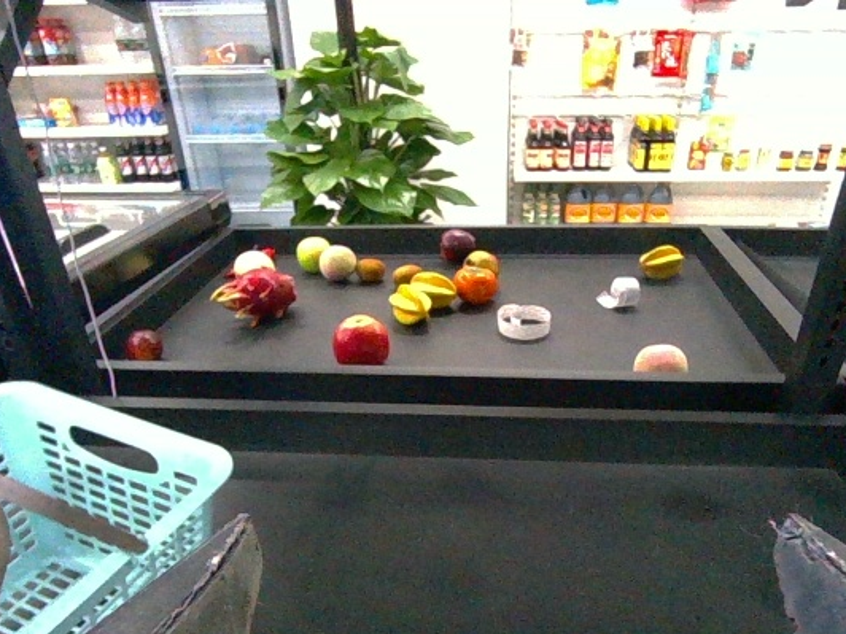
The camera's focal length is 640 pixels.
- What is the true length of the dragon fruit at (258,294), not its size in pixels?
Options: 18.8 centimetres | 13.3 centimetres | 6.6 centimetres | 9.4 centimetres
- 13.3 centimetres
